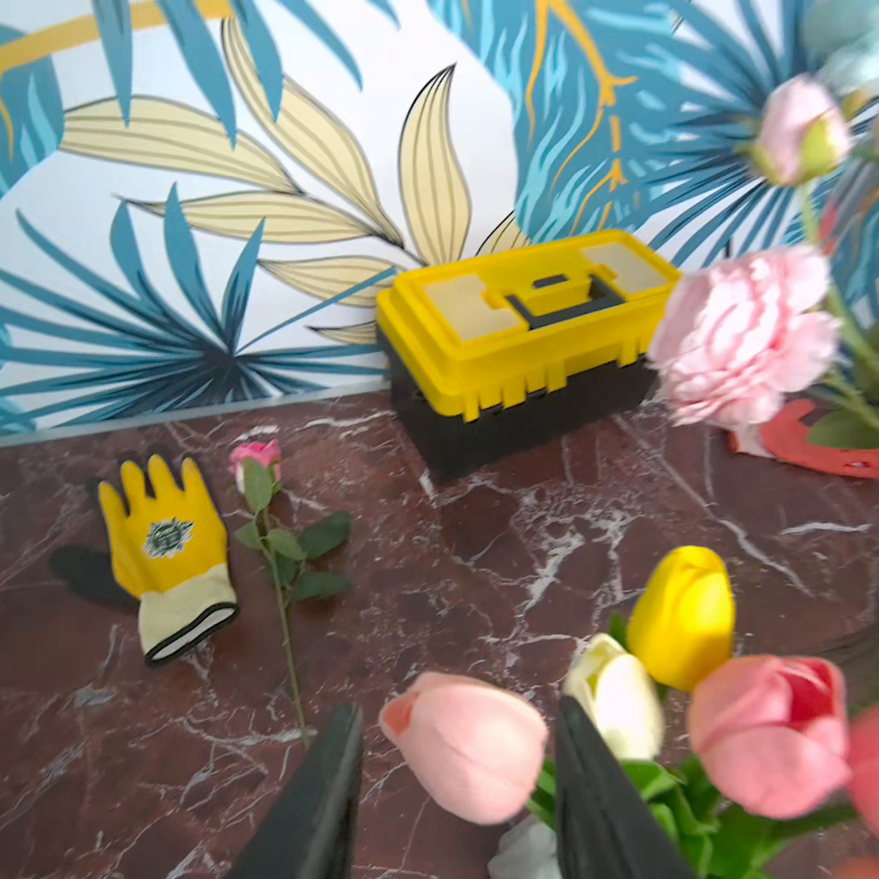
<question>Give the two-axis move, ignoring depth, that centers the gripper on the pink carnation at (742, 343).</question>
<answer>Right 10.8 cm, then up 3.4 cm.</answer>
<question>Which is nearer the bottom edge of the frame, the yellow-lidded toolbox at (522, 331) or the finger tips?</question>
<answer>The finger tips.</answer>
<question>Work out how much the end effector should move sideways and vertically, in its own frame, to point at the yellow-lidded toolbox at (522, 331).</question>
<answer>Right 6.7 cm, then down 4.4 cm.</answer>
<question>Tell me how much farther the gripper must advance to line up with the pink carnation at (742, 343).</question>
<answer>11.7 cm.</answer>
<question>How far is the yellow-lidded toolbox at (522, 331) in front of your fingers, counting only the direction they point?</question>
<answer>41.6 cm.</answer>
